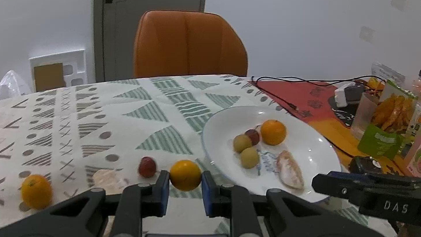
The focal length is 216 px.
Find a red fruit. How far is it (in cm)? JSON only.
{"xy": [147, 167], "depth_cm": 24.7}
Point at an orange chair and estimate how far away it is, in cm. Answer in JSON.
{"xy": [189, 44], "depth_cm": 79.5}
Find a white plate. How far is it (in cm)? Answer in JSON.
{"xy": [320, 146], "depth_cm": 29.0}
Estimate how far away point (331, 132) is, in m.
0.402
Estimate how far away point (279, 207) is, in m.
0.077
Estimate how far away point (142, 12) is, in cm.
145.8
